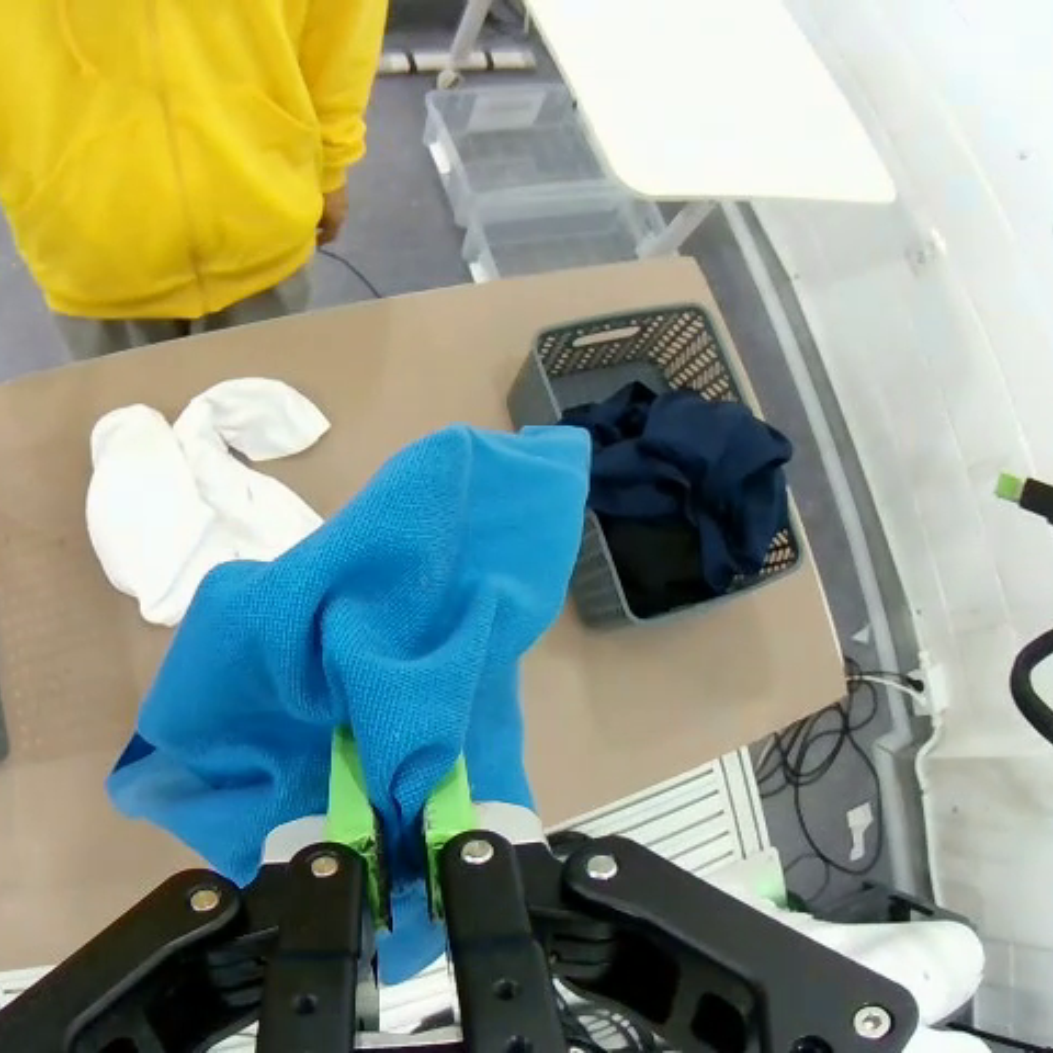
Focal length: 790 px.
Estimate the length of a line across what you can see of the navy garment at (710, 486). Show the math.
True size ≈ 22.1 cm
Endpoints: (586, 406), (778, 530)
Apparent size = √((778 - 586)² + (530 - 406)²) = 229 px
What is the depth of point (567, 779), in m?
0.78
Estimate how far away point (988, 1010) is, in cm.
145.8
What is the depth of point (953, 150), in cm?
134.6
